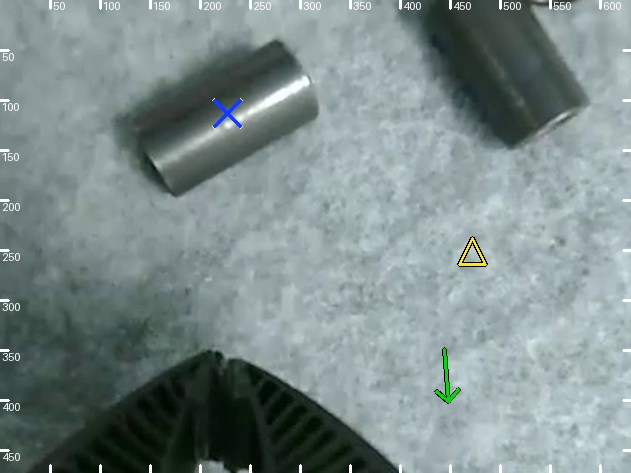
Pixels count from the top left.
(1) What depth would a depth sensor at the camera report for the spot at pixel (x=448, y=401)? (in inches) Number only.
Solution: 5.4
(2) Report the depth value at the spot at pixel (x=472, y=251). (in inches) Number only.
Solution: 5.5
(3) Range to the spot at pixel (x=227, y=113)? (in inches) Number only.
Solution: 5.0
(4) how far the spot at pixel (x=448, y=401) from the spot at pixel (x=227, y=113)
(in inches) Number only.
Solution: 2.8
